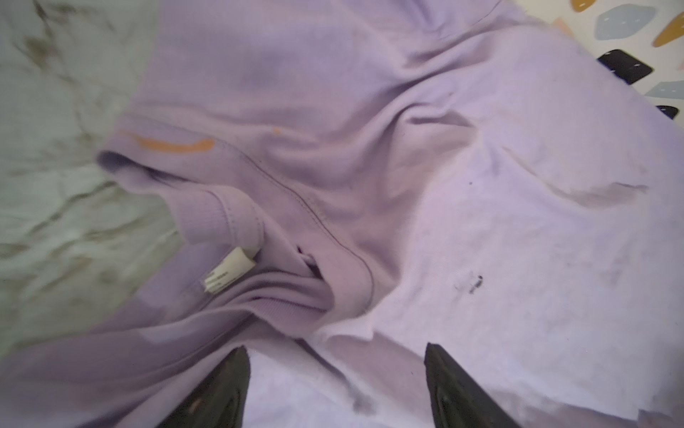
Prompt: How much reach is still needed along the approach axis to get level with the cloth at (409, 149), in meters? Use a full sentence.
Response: Counting only the direction the gripper points, the cloth at (409, 149) is ahead of the jaw tips by 0.104 m.

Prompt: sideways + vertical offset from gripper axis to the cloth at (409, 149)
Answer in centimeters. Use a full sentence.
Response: The in-plane displacement from the gripper axis to the cloth at (409, 149) amounts to 5.1 cm right and 5.8 cm up.

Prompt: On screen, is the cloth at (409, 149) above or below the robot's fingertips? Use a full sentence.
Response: The cloth at (409, 149) appears above the robot's fingertips in the photo.

